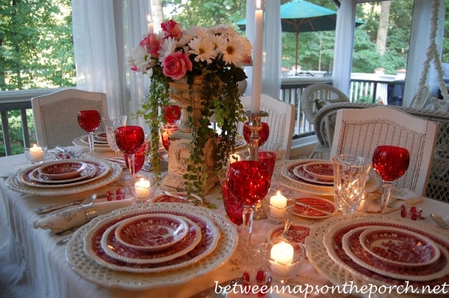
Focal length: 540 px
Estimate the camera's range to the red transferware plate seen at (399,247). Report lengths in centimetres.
It's about 103.0 cm away.
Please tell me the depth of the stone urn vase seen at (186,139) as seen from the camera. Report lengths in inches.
I'd estimate 54.4 in.
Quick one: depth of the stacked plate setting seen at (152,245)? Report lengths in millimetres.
Depth: 1015 mm.
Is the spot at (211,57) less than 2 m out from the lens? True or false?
True.
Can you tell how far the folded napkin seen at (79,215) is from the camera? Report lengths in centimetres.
Its depth is about 115.0 cm.
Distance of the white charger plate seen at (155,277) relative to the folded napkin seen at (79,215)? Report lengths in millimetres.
That's roughly 302 mm.
